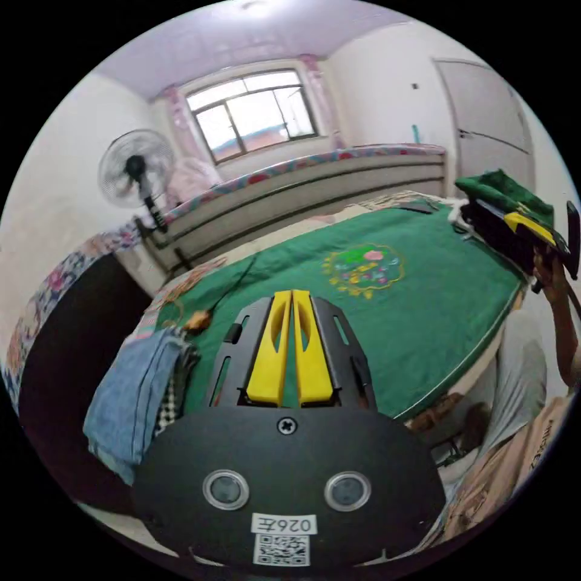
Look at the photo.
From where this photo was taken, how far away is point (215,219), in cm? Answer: 126.7 centimetres
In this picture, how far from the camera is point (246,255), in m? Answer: 0.843 metres
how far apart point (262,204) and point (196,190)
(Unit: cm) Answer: 120.5 centimetres
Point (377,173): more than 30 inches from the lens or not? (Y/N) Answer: Y
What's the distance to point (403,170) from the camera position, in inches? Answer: 52.4 inches
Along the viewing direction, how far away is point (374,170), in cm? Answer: 129.1 centimetres
